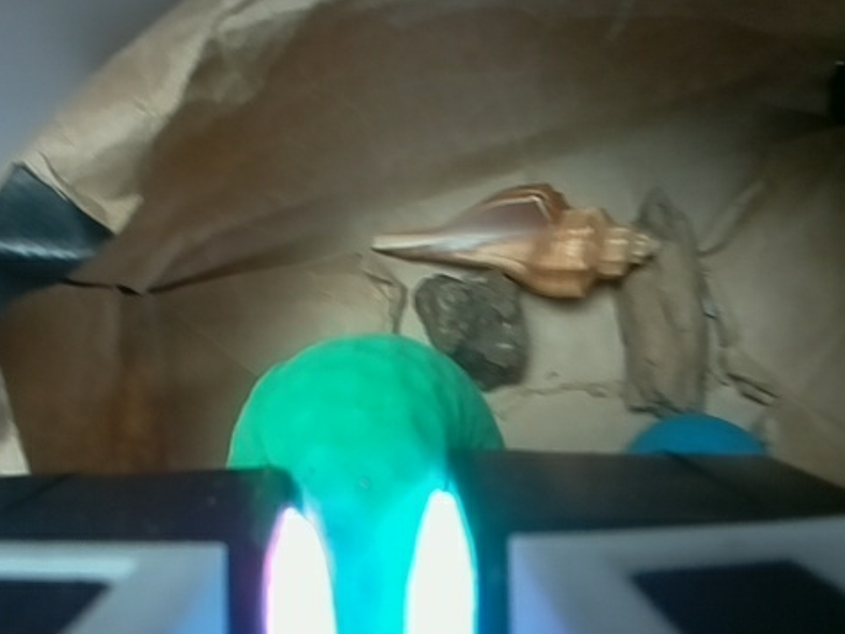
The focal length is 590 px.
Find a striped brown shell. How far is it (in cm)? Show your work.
Position in the image: (513, 238)
Edge pixels: (506, 276), (530, 187)
Size in the image = √((530 − 506)² + (276 − 187)²) = 92 px
Actual size ≈ 2.6 cm
Depth = focal length × actual size / size in the image = 590 × 2.6 / 92 = 16.7 cm
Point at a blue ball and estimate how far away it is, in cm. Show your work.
Position in the image: (694, 432)
Edge pixels: (642, 432), (753, 435)
Size in the image = √((753 − 642)² + (435 − 432)²) = 111 px
Actual size ≈ 2.7 cm
Depth = focal length × actual size / size in the image = 590 × 2.7 / 111 = 14.4 cm
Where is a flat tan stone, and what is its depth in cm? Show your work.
Position in the image: (664, 322)
Edge pixels: (619, 308), (709, 299)
Size in the image = √((709 − 619)² + (308 − 299)²) = 90 px
Actual size ≈ 2.5 cm
Depth = focal length × actual size / size in the image = 590 × 2.5 / 90 = 16.4 cm
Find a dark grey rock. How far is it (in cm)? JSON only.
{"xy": [473, 322], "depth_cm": 16.6}
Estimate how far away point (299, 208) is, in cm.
19.8
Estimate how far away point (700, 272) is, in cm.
16.2
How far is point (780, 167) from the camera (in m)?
0.160
